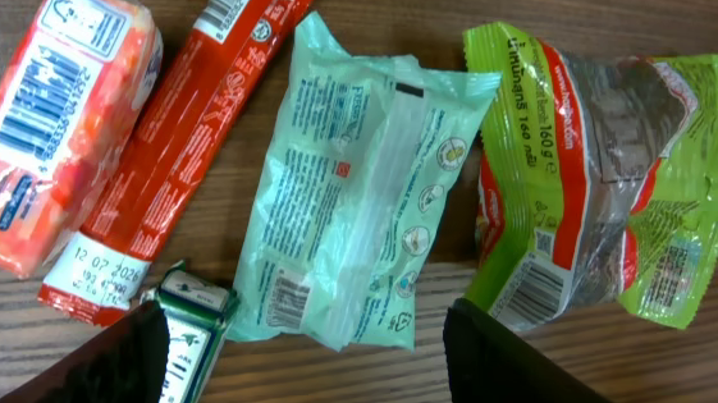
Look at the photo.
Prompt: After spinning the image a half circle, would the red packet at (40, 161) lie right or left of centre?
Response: right

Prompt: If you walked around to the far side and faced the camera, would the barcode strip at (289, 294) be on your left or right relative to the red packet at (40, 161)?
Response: left

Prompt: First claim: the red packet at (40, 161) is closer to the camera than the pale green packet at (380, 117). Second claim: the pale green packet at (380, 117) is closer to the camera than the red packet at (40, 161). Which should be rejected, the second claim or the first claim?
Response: the second claim

